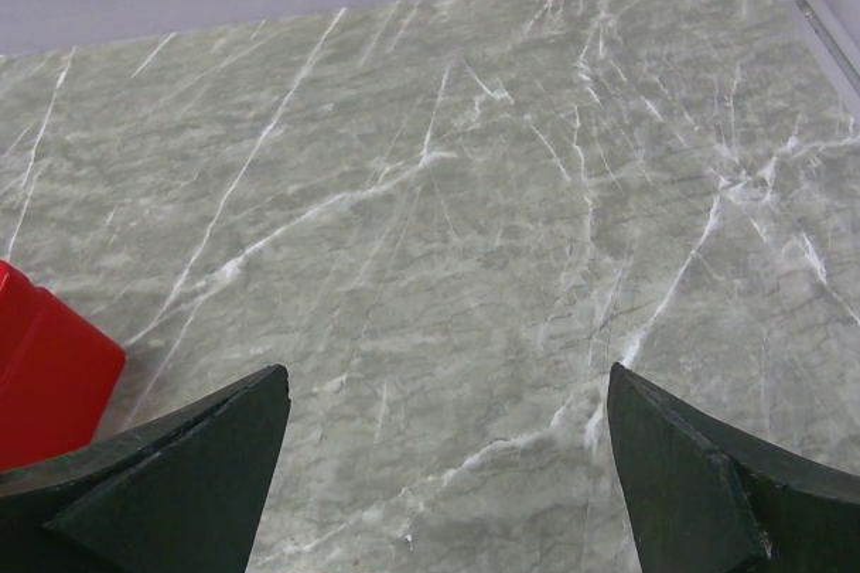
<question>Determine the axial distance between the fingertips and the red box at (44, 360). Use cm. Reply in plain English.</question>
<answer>Only counting the approach direction, the red box at (44, 360) is forward of the fingertip plane by 5.5 centimetres.</answer>
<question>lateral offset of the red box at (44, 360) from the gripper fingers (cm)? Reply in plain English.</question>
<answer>I need to move sideways to line up with the red box at (44, 360), and the move is 17.9 centimetres to the left.</answer>
